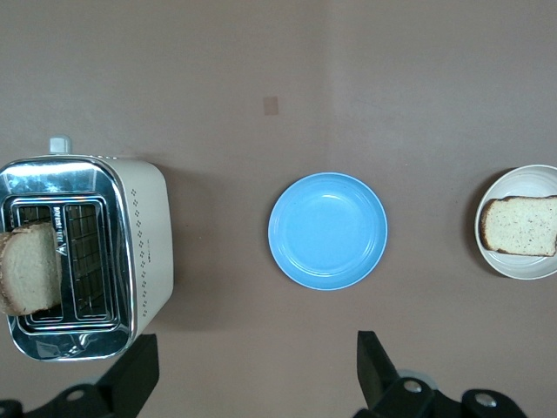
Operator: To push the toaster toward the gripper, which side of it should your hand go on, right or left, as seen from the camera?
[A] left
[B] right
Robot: A
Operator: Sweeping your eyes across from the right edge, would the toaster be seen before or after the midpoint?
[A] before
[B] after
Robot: B
